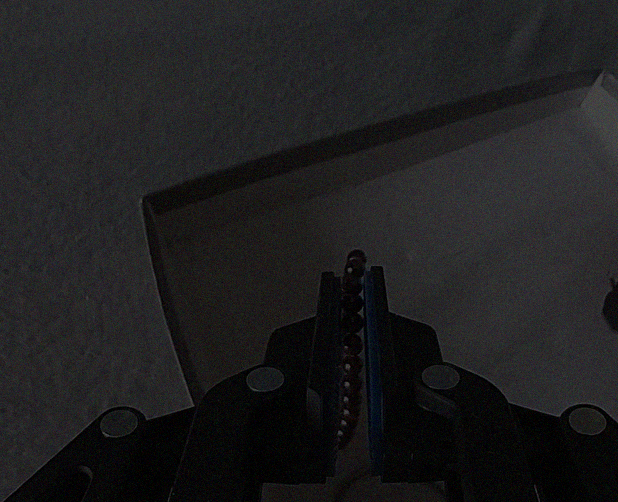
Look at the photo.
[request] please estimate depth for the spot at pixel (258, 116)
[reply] approximately 25.7cm
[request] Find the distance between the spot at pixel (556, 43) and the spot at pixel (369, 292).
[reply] approximately 34.9cm
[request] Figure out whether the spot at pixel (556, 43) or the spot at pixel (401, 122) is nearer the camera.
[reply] the spot at pixel (401, 122)
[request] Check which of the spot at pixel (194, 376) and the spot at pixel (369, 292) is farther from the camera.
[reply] the spot at pixel (194, 376)
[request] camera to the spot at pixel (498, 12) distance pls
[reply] approximately 34.5cm
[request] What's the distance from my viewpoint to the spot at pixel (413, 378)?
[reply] approximately 8.3cm
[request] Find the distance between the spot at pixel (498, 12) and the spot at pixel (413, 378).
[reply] approximately 37.3cm
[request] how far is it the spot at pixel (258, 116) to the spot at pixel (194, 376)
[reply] approximately 15.6cm
